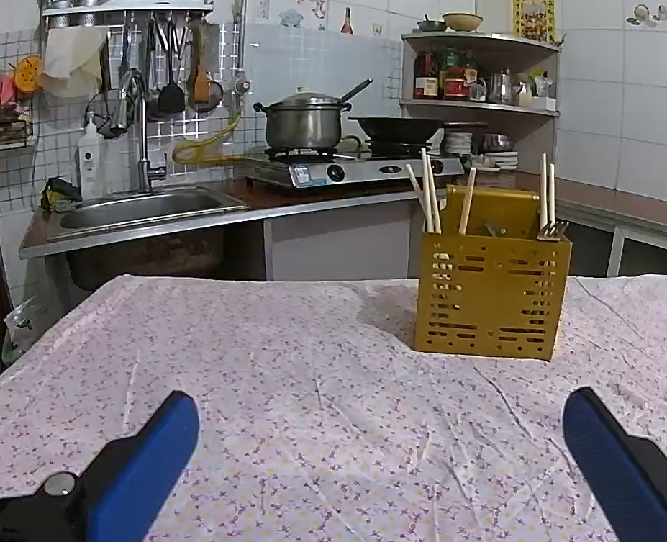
**Which is closer to where the photo was taken from, the table near (x=304, y=471) or the yellow slotted utensil holder near (x=488, y=292)?
[a] the table [b] the yellow slotted utensil holder**
[a]

**Which of these two is further from the camera: point (x=268, y=201), point (x=50, y=453)?
[a] point (x=268, y=201) [b] point (x=50, y=453)**
[a]

**How far off is point (x=422, y=351) from whoever took this picture?
[a] 88.1 inches [b] 40.1 inches [c] 18.3 inches [d] 193.3 inches**
[c]

**Check: point (x=663, y=183) nearer than 100 inches to camera?
[a] Yes [b] No**
[a]

**Distance of point (x=67, y=350) from the lens?
[a] 7.4 inches [b] 11.1 inches [c] 16.7 inches**
[c]

**In this photo, does point (x=501, y=19) lie less than 50 inches from the point the shot was taken from?
[a] Yes [b] No**
[b]

**Estimate the distance from the camera to point (x=424, y=19).
[a] 272.4 inches [b] 74.9 inches [c] 177.1 inches [d] 115.1 inches**
[b]

